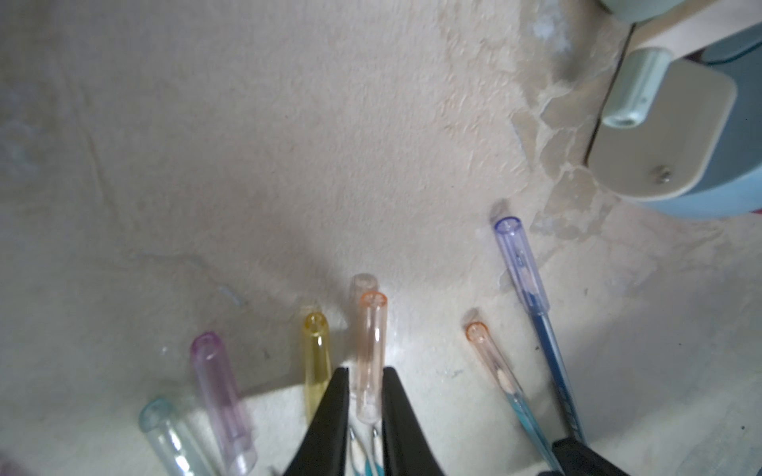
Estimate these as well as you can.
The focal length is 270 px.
how far forward must the claw go to be level with the blue pen @ (509,229) Answer: 3.2 cm.
Please report the up or down distance, in the wrist camera image, between the gripper's pointing line and the blue pen @ (509,229). Answer: 4.1 cm up.
To get my fingers lined up with the blue pen @ (509,229), which way and how far do I move sideways? Answer: 5.5 cm right.
